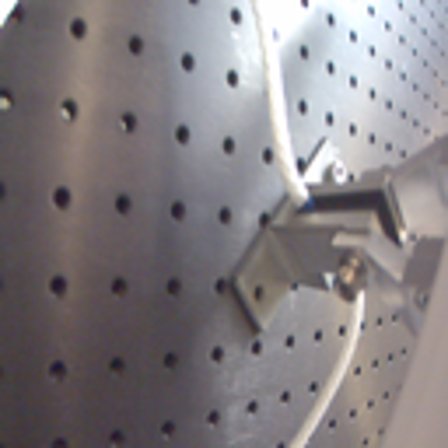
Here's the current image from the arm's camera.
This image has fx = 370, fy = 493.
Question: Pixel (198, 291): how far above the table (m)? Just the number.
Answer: 0.000

